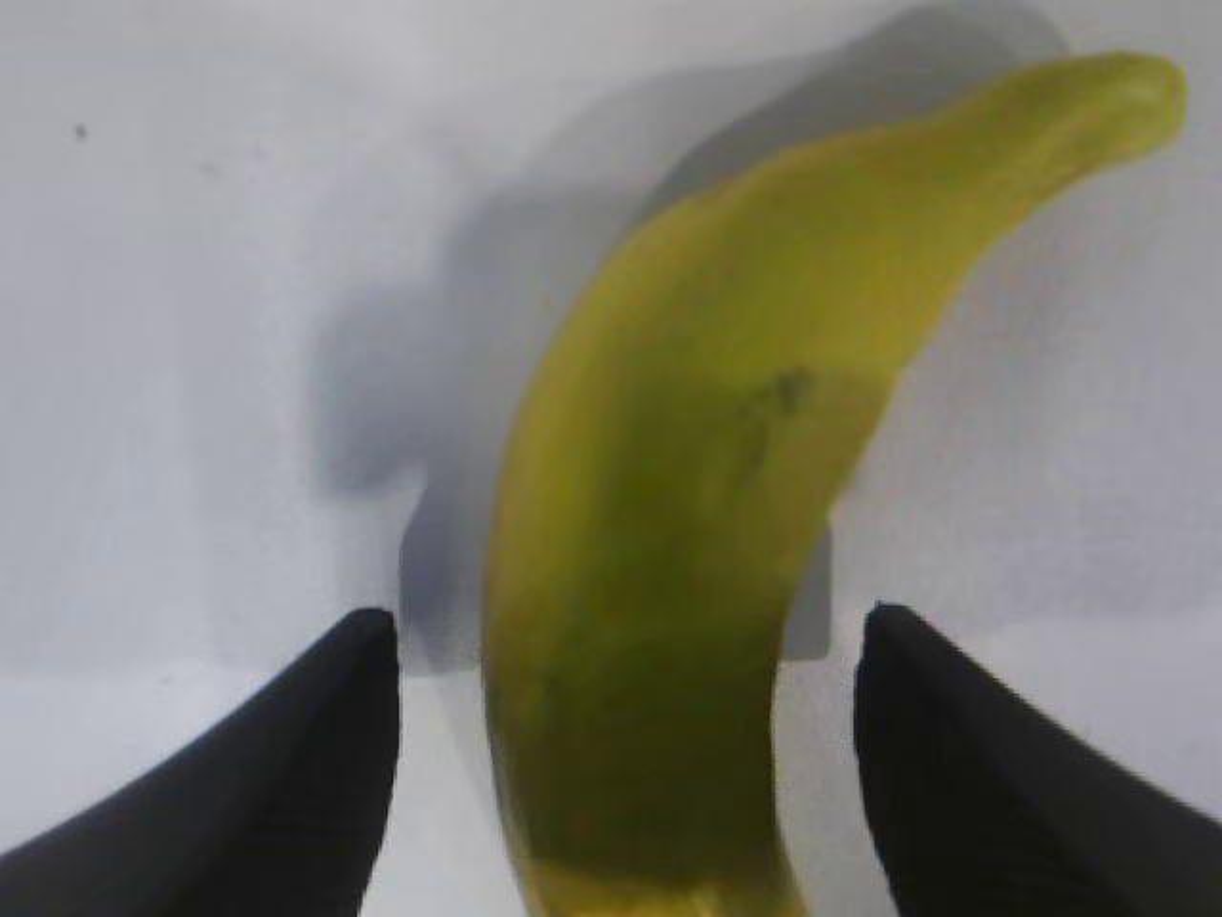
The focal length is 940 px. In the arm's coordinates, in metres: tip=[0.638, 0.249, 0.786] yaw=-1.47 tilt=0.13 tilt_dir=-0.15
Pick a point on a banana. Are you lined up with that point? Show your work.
Banana: pixel (669, 572)
Spot straight below the gripper: (628, 676)
Gap right in the image ≈ 0.003 m
Gap up in the image ≈ 0.025 m
Image right, in the arm's axes = (cos(yaw), sin(yaw)) = (cos(-1.47), sin(-1.47)) = (0.101, -0.995)
Image up, in the arm's axes = (-sin(yaw), cos(yaw)) = (0.995, 0.101)
Move = gap right × image right + gap up × image up = 0.003 × (0.101, -0.995) + 0.025 × (0.995, 0.101) = (0.025, 0.000) m
Target = tip + move = (0.638, 0.249) + (0.025, 0.000) = (0.663, 0.249) m
Distance to move = √(0.025² + 0.000²) = 0.025 m
Lined up (within 0.02 m)? 0.025 ≥ 0.02, so no
